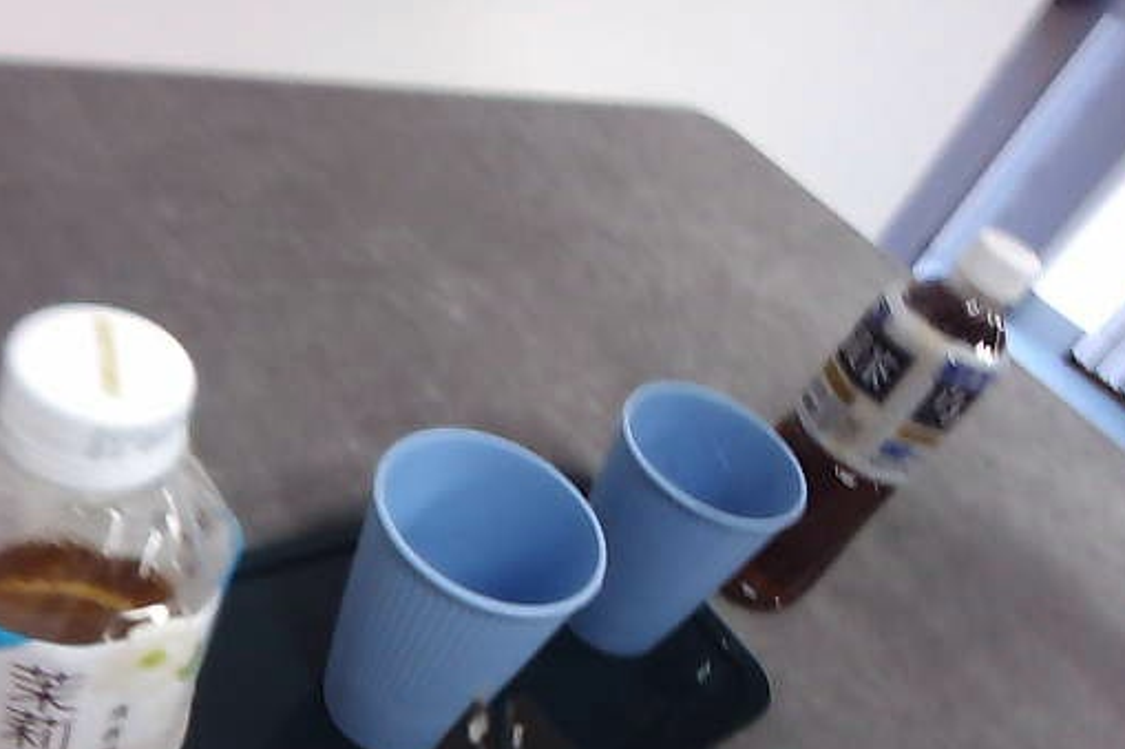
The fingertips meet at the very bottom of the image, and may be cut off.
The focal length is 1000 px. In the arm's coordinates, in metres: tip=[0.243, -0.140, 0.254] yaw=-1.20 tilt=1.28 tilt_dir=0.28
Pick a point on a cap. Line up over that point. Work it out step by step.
Cap: pixel (93, 396)
Spot straight below the gripper: below the image
Error right in the image: about -0.067 m
Error up in the image: about 0.062 m
Image right, in the arm's axes = (cos(yaw), sin(yaw)) = (cos(-1.20), sin(-1.20)) = (0.362, -0.932)
Image up, in the arm's axes = (-sin(yaw), cos(yaw)) = (0.932, 0.362)
Move = error right * image right + error up * image up = -0.067 * (0.362, -0.932) + 0.062 * (0.932, 0.362) = (0.034, 0.085) m
Target = tip + move = (0.243, -0.140) + (0.034, 0.085) = (0.277, -0.055) m
Distance to move = sqrt(0.034^2 + 0.085^2) = 0.092 m
Lined up before moving (within 0.02 m)? 0.092 >= 0.02, so no
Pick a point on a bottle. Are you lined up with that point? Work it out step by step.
Bottle: pixel (65, 544)
Spot straight below the gripper: below the image
Error right in the image: about -0.068 m
Error up in the image: about 0.057 m
Image right, in the arm's axes = (cos(yaw), sin(yaw)) = (cos(-1.20), sin(-1.20)) = (0.362, -0.932)
Image up, in the arm's axes = (-sin(yaw), cos(yaw)) = (0.932, 0.362)
Move = error right * image right + error up * image up = -0.068 * (0.362, -0.932) + 0.057 * (0.932, 0.362) = (0.029, 0.084) m
Target = tip + move = (0.243, -0.140) + (0.029, 0.084) = (0.272, -0.056) m
Distance to move = sqrt(0.029^2 + 0.084^2) = 0.089 m
Lined up (within 0.02 m)? 0.089 >= 0.02, so no
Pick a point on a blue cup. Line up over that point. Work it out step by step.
Blue cup: pixel (480, 546)
Spot straight below the gripper: below the image
Error right in the image: about 0.040 m
Error up in the image: about 0.213 m
Image right, in the arm's axes = (cos(yaw), sin(yaw)) = (cos(-1.20), sin(-1.20)) = (0.362, -0.932)
Image up, in the arm's axes = (-sin(yaw), cos(yaw)) = (0.932, 0.362)
Move = error right * image right + error up * image up = 0.040 * (0.362, -0.932) + 0.213 * (0.932, 0.362) = (0.213, 0.040) m
Target = tip + move = (0.243, -0.140) + (0.213, 0.040) = (0.456, -0.100) m
Distance to move = sqrt(0.213^2 + 0.040^2) = 0.217 m
Lined up before moving (within 0.02 m)? 0.217 >= 0.02, so no
